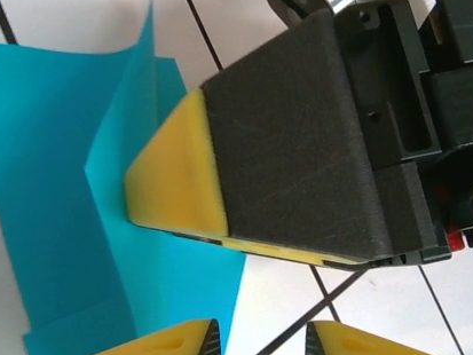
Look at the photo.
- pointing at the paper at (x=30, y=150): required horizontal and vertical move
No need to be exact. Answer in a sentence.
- Pointing the fingers straight at the paper at (x=30, y=150) calls for a shift of 8 centimetres to the left and 1 centimetre up.
